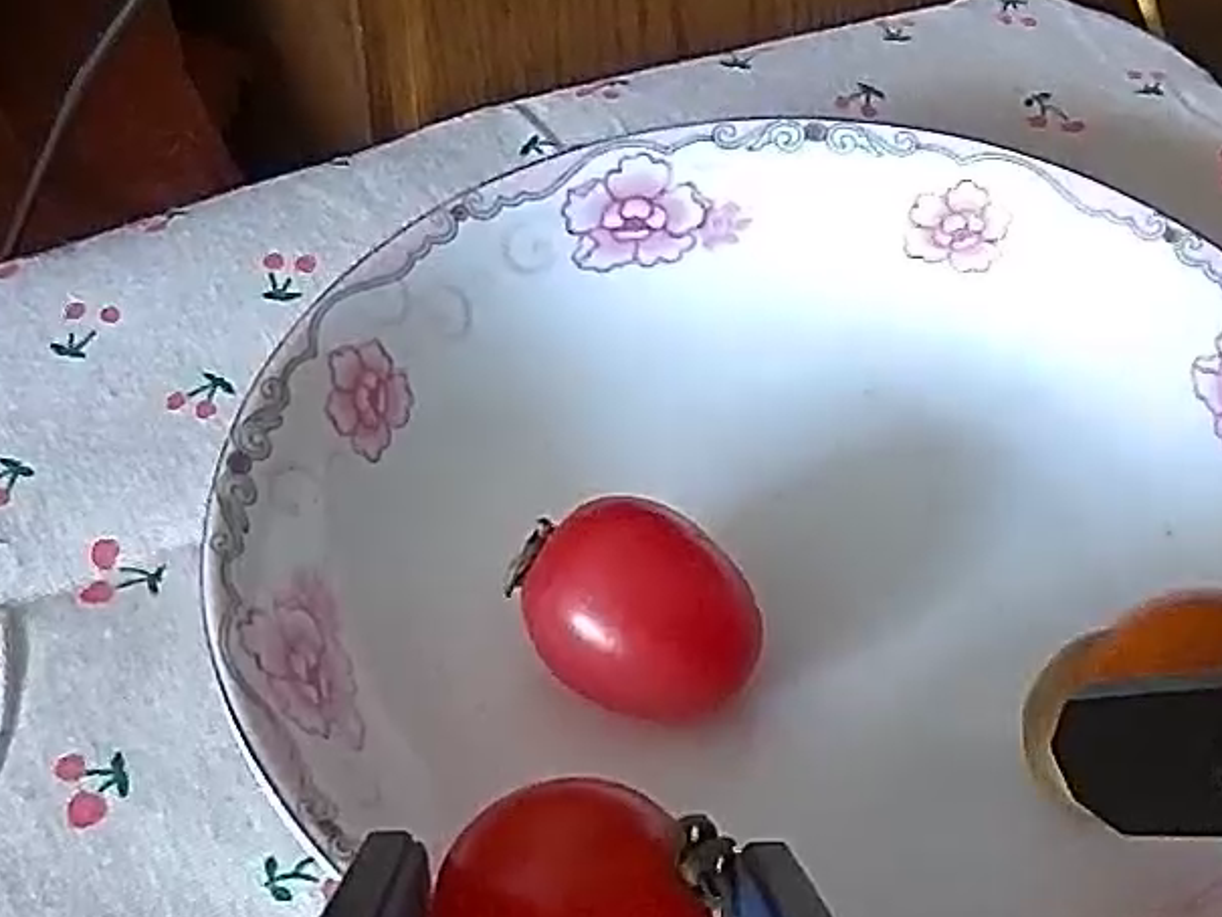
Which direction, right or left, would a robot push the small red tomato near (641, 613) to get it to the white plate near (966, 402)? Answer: Right.
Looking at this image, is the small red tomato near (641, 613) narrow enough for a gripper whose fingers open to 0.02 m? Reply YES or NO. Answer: NO.
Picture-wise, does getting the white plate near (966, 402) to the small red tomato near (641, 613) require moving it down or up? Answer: Down.
